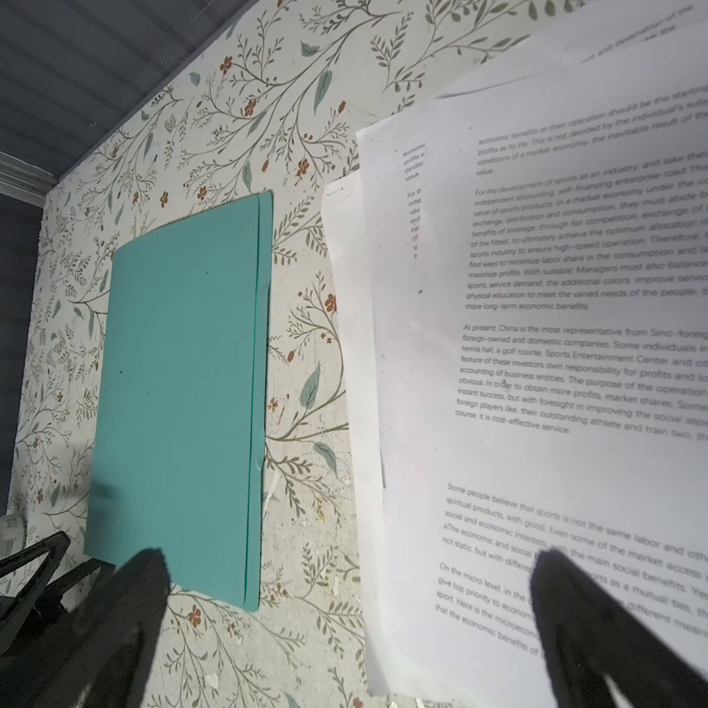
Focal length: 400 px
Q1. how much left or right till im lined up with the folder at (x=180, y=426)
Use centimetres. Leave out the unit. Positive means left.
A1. 15.4

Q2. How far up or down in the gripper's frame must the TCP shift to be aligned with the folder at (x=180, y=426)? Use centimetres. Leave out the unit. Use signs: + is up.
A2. -14.1

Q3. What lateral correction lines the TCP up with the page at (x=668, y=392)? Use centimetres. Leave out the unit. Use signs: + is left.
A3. -13.5

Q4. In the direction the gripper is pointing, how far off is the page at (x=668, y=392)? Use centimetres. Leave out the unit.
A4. 7.8

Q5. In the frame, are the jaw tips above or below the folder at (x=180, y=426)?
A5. below

